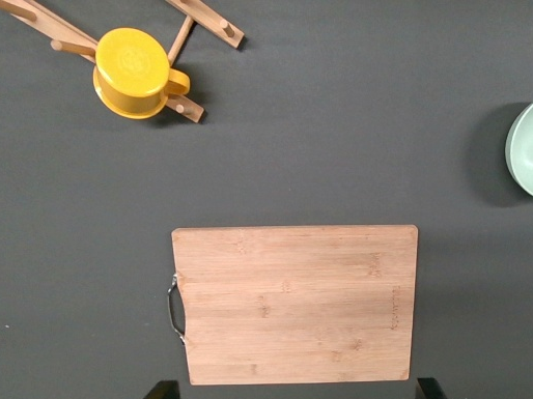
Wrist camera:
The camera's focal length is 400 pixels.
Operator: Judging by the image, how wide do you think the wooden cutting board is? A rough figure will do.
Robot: 13 in
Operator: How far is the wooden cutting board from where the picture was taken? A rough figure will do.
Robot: 22 in
